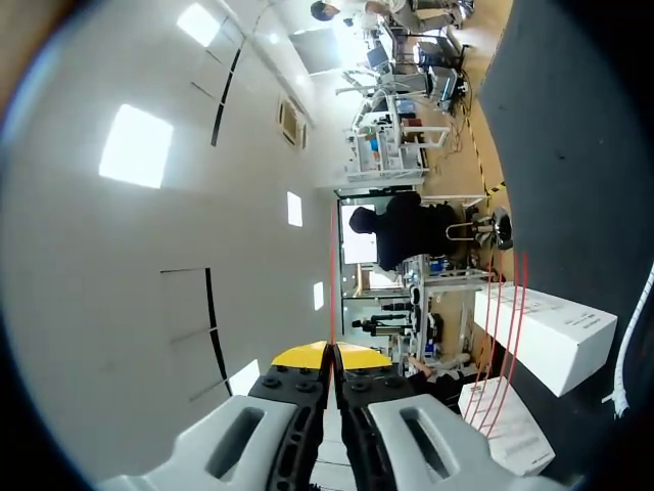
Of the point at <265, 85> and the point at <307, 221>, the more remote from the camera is the point at <307, 221>.
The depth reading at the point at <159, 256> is 1.27 m.
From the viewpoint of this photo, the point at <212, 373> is 1.63 m away.
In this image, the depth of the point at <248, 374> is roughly 2.18 m.
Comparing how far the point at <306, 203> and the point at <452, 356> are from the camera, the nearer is the point at <452, 356>.
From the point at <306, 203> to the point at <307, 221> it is 0.38 m.
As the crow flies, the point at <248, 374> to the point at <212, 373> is 0.66 m.
